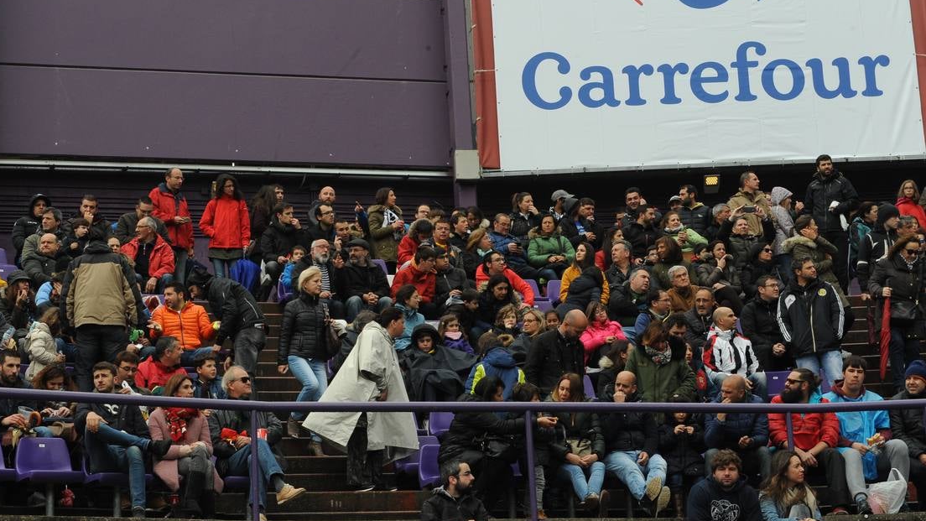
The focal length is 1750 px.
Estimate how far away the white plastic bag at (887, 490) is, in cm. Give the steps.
Edge pixels: (892, 468), (892, 513)
True span ≈ 32.7 cm
Span in pixels = 513 - 468 = 45 px
Distance = focal length * true span / span in pixels = 1750 * 32.7 / 45 = 1271.7 cm
